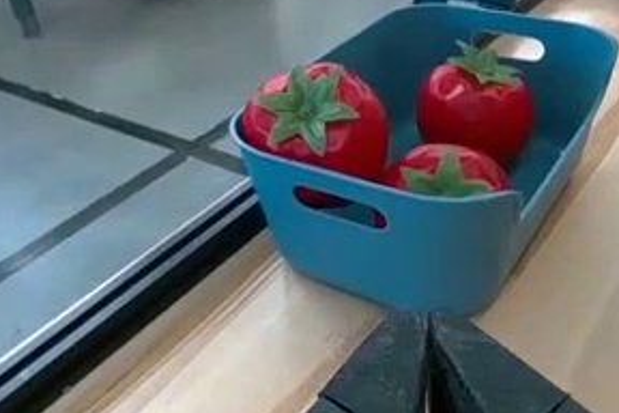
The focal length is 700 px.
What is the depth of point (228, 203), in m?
0.388
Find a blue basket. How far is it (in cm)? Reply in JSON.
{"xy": [426, 263], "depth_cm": 29.2}
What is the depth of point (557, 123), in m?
0.431
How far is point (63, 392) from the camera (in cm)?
30.4
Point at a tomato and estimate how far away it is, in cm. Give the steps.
Position in the image: (473, 97)
Edge pixels: (425, 85), (534, 117)
Span in pixels = √((534 - 425)² + (117 - 85)²) = 114 px
Real span ≈ 6.6 cm
Distance from the camera = focal length · real span / span in pixels = 700 · 6.6 / 114 = 40.5 cm
